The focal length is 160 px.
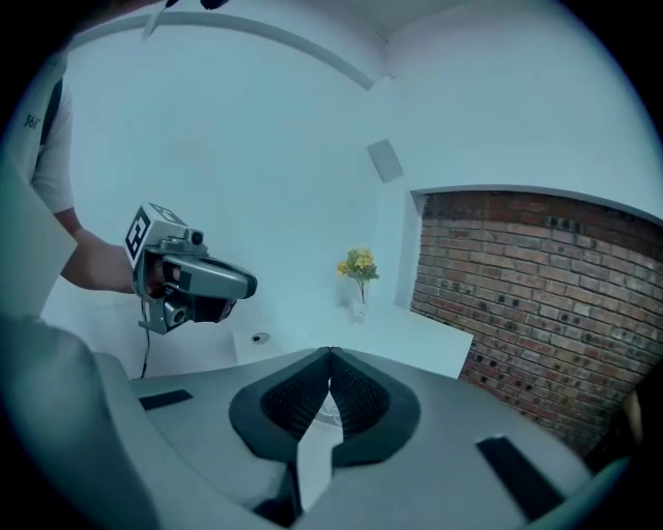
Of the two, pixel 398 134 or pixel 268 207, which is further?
pixel 398 134

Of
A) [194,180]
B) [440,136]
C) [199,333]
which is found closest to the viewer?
[194,180]

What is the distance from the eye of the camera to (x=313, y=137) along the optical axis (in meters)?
0.549

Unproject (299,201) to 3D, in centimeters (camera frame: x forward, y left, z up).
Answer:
(58.1, 12.0, 25.2)

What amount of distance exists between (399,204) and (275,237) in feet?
2.158

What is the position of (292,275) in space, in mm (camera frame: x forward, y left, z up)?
(625, 155, -43)

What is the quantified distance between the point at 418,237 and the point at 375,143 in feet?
1.921

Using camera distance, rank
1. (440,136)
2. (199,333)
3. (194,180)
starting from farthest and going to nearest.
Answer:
(440,136) → (199,333) → (194,180)

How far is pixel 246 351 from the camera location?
0.419 meters

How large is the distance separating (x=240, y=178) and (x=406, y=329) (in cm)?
85.0

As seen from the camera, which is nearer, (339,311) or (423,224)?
(339,311)

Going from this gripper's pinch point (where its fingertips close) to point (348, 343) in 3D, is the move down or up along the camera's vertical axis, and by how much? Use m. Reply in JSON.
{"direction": "down", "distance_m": 0.219}

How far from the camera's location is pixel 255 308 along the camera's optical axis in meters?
0.551

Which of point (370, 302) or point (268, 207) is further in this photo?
point (370, 302)

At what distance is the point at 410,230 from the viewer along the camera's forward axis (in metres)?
0.816

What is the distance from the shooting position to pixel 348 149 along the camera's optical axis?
66.2cm

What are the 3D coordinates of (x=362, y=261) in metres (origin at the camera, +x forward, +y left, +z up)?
(0.558, -0.114, 0.015)

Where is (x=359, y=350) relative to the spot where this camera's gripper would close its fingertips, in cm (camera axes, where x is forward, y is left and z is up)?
(36.8, -10.4, -22.8)

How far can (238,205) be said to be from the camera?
456 mm

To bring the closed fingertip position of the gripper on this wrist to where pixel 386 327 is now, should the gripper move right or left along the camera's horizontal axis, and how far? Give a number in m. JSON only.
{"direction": "right", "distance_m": 0.245}

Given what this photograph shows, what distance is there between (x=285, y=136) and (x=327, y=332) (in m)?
0.775

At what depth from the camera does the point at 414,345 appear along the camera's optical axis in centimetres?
49.5

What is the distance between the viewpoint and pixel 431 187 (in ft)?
2.231

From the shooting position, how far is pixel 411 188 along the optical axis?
2.448ft

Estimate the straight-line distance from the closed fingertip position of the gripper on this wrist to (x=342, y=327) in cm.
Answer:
54.2

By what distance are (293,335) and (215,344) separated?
302 millimetres

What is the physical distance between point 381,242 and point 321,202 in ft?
1.393
